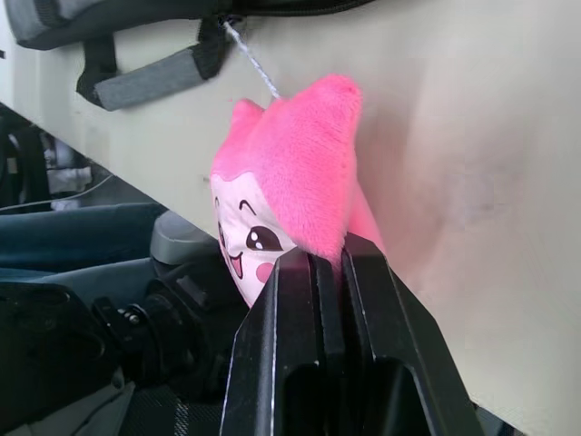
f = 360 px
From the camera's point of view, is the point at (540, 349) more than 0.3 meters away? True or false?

false

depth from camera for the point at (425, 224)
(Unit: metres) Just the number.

0.146

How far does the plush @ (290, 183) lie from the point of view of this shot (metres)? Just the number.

0.083

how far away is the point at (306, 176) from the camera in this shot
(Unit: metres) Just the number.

0.082

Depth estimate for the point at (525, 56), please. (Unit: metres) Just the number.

0.115

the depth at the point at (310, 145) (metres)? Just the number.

0.085

